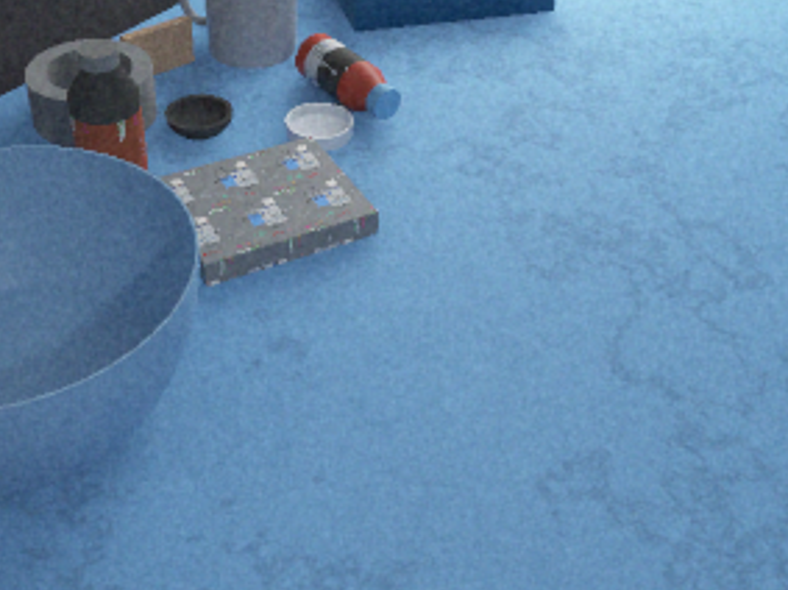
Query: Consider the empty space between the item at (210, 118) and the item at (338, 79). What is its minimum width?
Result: 8.4 cm
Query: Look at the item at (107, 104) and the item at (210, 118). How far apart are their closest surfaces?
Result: 4.8 cm
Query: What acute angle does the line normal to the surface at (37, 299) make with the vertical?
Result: 1 deg
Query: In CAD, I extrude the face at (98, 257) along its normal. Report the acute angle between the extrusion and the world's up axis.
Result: 65 deg
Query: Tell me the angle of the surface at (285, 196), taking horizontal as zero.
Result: 0 deg
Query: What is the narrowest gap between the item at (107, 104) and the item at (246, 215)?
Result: 1.3 cm
